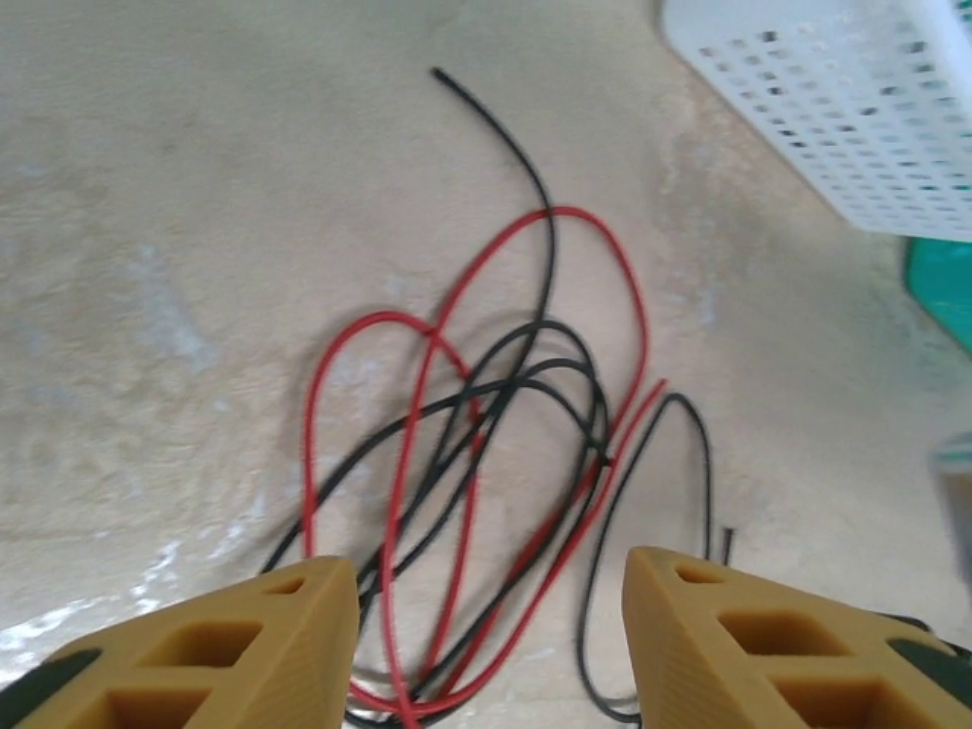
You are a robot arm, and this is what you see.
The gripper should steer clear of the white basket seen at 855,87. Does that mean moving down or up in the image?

down

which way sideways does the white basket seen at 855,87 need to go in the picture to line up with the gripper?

left

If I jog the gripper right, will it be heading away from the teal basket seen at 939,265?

no

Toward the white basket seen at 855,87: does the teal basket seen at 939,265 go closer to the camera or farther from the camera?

closer

